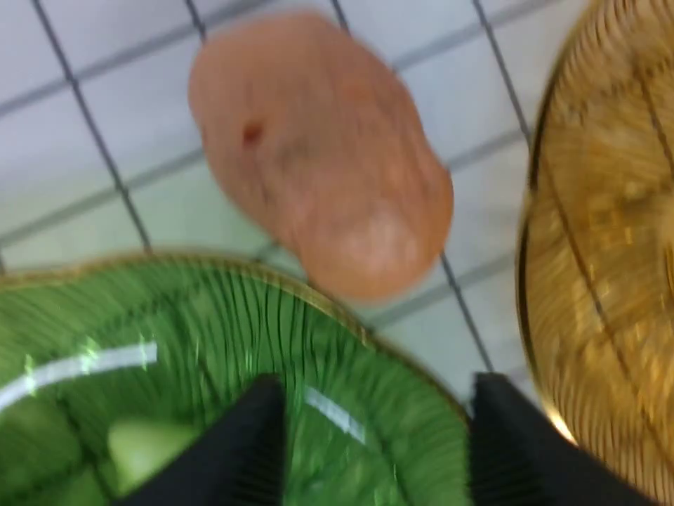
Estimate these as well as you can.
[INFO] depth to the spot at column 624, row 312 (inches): 9.3
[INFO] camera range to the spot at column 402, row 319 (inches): 9.0
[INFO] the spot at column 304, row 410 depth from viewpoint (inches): 8.8
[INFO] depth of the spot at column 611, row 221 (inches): 9.2
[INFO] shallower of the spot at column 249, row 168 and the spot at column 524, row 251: spot at column 249, row 168
